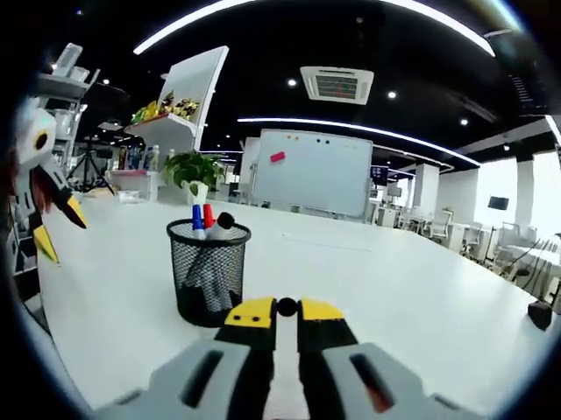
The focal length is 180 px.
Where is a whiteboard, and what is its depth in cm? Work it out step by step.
Pixel: (322, 174)
Edge pixels: (308, 207), (319, 133)
Size in the image = √((319 − 308)² + (207 − 133)²) = 75 px
Real size ≈ 57.8 cm
Distance = focal length × real size ÷ size in the image = 180 × 57.8 ÷ 75 = 138.7 cm
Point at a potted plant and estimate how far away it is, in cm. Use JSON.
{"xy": [194, 171], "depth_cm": 83.3}
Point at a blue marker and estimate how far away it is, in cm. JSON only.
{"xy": [197, 216], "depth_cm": 19.2}
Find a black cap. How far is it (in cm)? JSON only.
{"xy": [224, 220], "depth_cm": 13.8}
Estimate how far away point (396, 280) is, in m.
0.306
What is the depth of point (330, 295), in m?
0.250
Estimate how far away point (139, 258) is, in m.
0.237
